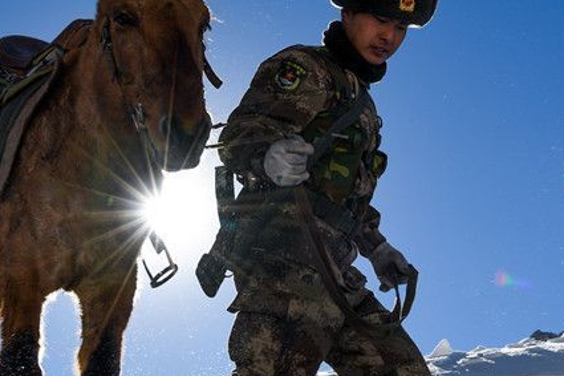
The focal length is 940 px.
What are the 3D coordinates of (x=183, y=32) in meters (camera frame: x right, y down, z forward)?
(-0.43, -0.68, 4.24)

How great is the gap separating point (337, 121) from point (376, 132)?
273 mm

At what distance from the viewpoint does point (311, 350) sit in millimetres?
3472

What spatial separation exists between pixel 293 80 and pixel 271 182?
411mm

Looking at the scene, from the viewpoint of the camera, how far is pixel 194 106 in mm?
4041

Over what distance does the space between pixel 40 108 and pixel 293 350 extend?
206 centimetres

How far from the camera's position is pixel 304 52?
3819mm

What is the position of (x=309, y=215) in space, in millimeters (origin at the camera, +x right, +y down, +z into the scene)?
(107, 106, 3556)

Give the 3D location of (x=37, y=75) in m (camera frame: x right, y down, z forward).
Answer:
(-1.21, -0.56, 4.81)

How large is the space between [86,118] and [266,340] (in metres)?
1.68

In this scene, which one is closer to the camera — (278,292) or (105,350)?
(278,292)

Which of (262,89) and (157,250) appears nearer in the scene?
(262,89)

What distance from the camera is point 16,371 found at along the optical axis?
13.8 feet

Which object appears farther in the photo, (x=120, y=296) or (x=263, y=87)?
(x=120, y=296)

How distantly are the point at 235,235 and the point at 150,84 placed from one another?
853mm

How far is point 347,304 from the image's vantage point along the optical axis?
3.58 m

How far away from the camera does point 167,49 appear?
4.17m

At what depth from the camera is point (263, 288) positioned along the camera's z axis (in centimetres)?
352

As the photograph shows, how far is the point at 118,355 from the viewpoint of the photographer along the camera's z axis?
15.0ft

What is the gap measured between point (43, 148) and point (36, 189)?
221 millimetres

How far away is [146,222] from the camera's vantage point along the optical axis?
15.1ft
